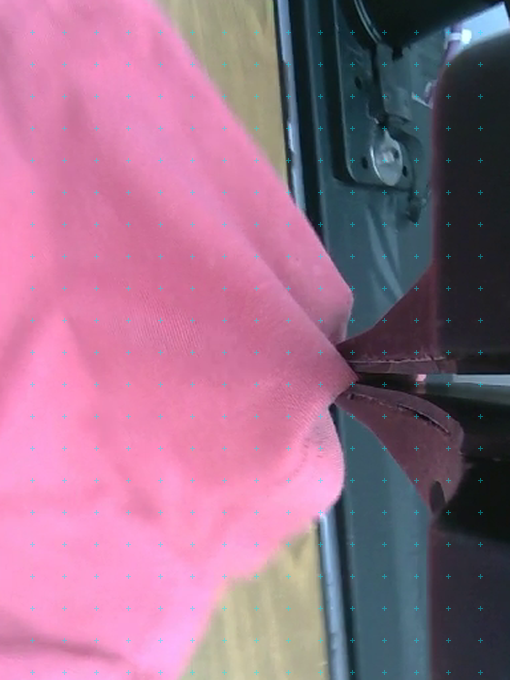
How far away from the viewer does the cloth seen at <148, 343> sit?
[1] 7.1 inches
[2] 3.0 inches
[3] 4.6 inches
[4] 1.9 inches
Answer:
[1] 7.1 inches
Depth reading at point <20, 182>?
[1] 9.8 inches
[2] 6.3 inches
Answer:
[2] 6.3 inches
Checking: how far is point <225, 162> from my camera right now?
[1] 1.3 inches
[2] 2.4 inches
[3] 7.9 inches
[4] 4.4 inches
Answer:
[3] 7.9 inches
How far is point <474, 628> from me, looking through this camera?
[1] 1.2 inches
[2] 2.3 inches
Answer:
[1] 1.2 inches
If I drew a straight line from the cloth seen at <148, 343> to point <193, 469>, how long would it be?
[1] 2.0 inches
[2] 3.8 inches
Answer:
[1] 2.0 inches
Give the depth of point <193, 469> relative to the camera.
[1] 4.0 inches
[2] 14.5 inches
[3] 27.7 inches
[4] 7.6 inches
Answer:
[4] 7.6 inches
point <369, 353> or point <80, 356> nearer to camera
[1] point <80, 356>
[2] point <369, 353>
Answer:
[2] point <369, 353>
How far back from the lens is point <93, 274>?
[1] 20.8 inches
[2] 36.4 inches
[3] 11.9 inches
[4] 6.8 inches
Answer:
[4] 6.8 inches
